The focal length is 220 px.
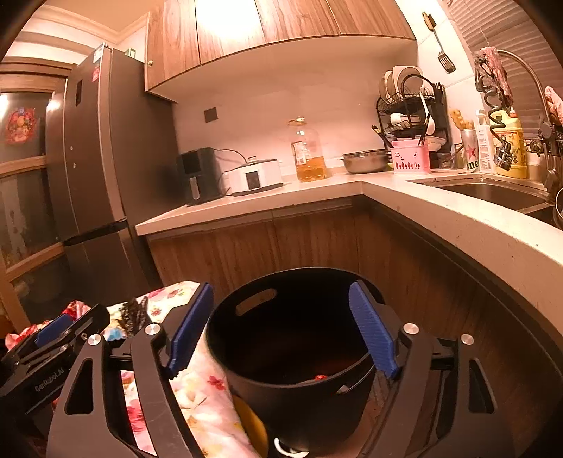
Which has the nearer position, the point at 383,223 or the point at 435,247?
the point at 435,247

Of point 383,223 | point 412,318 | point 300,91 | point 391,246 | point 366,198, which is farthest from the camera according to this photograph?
point 300,91

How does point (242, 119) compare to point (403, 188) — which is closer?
point (403, 188)

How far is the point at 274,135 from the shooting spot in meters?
1.209

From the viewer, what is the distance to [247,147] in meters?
1.241

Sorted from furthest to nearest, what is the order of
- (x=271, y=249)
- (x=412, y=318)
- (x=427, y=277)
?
(x=271, y=249) → (x=412, y=318) → (x=427, y=277)

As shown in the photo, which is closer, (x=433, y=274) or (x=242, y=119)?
(x=433, y=274)

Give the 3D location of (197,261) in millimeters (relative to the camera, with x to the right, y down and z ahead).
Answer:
(-350, 132, 869)

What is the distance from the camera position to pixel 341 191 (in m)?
0.718

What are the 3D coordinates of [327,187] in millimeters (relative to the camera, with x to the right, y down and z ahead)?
(162, -147, 719)

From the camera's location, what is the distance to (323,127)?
1.171m

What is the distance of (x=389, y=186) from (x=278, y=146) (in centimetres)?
89.6

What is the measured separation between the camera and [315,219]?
0.774 meters

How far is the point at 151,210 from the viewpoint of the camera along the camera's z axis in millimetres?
971

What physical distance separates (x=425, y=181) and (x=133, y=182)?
1.192 m

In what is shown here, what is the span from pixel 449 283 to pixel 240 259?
72.2cm

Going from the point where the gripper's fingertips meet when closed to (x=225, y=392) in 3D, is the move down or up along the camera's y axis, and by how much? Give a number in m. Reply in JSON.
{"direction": "down", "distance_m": 0.191}

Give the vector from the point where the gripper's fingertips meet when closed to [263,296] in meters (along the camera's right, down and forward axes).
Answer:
(-0.030, 0.075, 0.226)

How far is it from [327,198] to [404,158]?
1.119 feet

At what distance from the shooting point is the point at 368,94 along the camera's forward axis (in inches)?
42.29

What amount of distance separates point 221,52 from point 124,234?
0.968 m

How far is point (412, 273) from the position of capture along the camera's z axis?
42.7 cm

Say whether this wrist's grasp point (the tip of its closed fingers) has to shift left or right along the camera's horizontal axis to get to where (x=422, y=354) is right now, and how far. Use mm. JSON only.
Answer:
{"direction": "right", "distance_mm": 49}

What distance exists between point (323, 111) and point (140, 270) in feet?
4.257

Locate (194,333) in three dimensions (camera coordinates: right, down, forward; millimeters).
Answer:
(-39, 47, 86)

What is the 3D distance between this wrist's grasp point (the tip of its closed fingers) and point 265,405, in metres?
0.140

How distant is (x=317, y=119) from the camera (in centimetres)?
116.2
